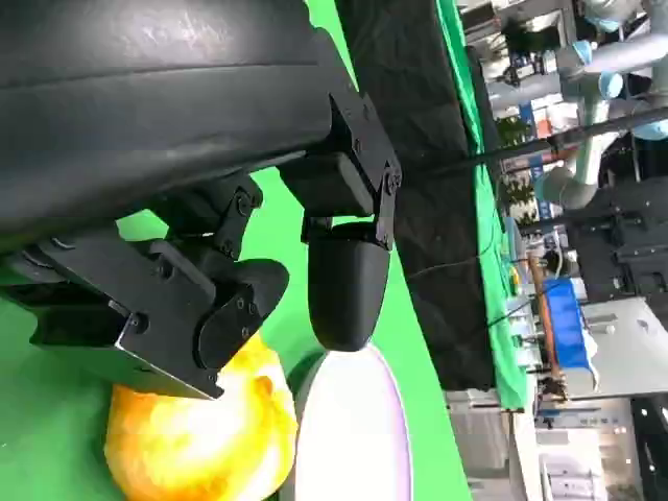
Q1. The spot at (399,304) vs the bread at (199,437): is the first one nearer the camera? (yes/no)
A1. No

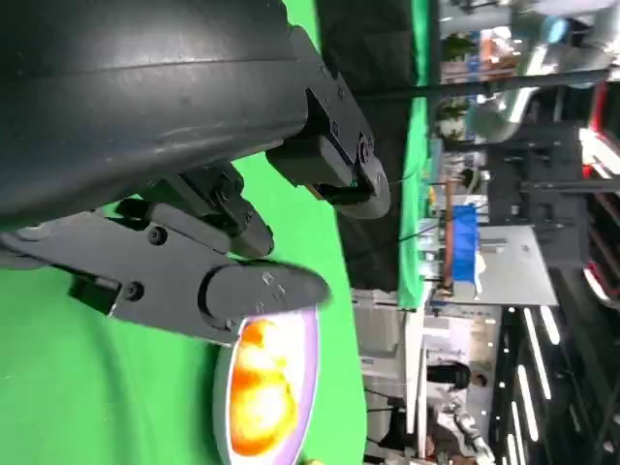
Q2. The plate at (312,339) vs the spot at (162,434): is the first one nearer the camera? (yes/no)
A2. No

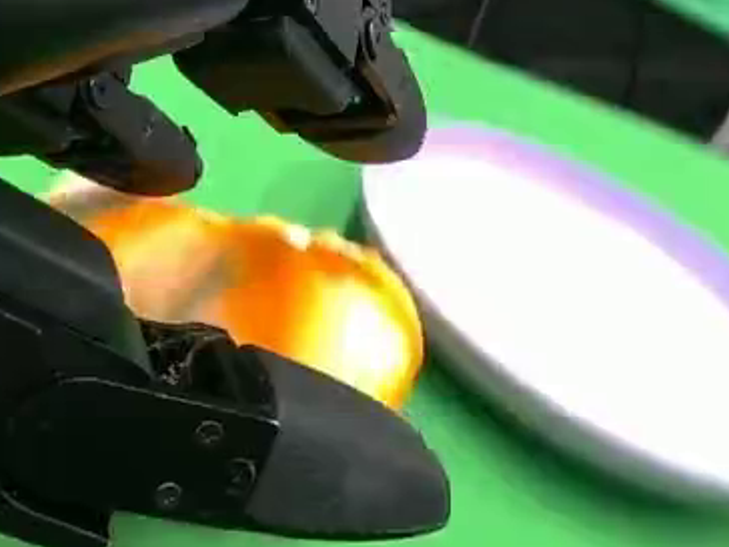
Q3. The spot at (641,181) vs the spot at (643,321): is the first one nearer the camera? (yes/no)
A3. No

